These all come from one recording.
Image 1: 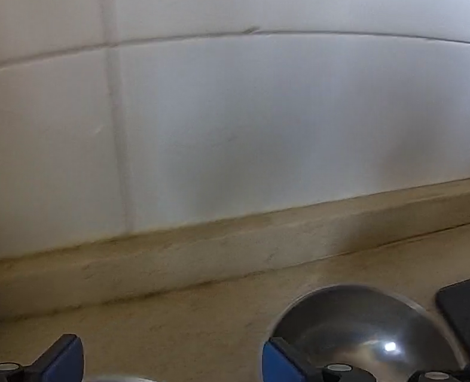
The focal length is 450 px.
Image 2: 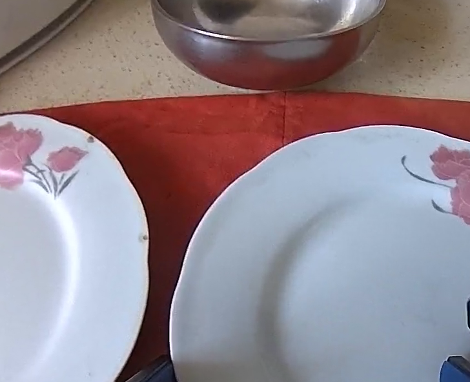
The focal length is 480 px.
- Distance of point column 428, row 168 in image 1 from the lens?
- Approximately 13 inches.
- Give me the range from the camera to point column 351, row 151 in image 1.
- 12 inches from the camera.
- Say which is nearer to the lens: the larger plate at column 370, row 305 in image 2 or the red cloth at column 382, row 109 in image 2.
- It's the larger plate.
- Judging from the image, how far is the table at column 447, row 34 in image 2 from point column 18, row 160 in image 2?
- They're about 10 inches apart.
